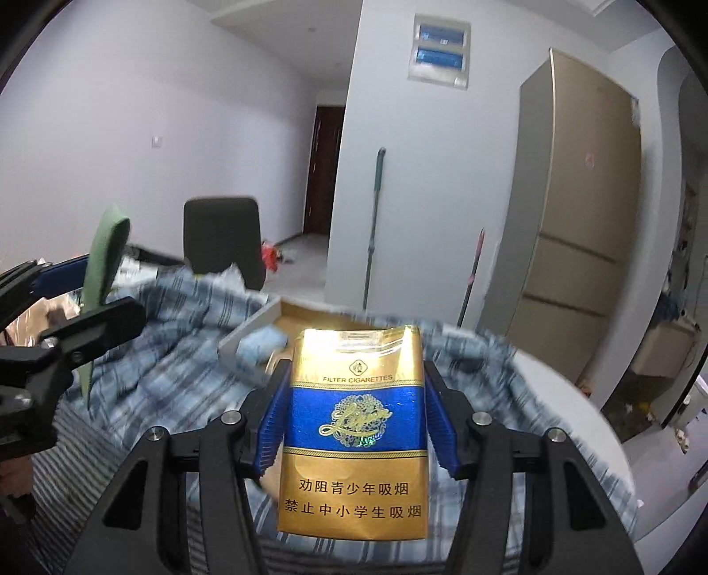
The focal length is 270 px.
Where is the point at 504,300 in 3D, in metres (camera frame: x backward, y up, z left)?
(-1.135, -0.022, -0.710)

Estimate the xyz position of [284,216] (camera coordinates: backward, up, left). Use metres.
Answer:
(-3.604, 1.107, 0.946)

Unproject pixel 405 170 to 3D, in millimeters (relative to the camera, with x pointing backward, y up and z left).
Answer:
(-1305, 659, -278)

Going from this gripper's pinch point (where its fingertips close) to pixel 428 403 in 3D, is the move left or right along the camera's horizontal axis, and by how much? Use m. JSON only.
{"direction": "right", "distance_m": 0.028}

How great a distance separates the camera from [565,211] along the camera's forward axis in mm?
754

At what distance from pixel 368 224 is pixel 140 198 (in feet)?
5.012

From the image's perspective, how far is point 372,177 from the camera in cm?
135.8

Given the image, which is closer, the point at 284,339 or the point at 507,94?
the point at 284,339

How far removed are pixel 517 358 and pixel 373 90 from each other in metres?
1.434

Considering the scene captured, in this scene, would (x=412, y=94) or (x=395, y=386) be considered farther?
(x=412, y=94)

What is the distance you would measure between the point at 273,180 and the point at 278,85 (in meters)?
1.235

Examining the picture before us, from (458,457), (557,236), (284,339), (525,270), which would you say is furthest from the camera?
(525,270)

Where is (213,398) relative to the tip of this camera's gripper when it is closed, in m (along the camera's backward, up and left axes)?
(-0.179, -0.101, 0.186)

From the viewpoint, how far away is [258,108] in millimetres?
2261

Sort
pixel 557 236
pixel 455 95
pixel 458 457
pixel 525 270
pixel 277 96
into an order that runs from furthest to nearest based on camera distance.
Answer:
pixel 277 96
pixel 455 95
pixel 525 270
pixel 557 236
pixel 458 457

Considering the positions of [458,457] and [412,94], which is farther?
[412,94]

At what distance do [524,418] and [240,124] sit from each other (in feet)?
9.488

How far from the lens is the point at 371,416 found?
0.091 m

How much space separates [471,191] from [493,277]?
1.586 feet

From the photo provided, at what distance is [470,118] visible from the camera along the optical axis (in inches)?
43.59

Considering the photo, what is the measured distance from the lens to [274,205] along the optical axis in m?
3.241

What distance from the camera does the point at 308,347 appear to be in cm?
11.2

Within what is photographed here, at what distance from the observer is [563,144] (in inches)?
25.92

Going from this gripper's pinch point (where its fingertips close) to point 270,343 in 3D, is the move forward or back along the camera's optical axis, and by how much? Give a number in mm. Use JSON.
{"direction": "forward", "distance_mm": 267}

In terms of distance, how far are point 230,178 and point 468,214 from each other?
2143mm

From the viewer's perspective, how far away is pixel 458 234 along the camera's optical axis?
53.55 inches

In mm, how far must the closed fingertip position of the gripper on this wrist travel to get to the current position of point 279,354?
301
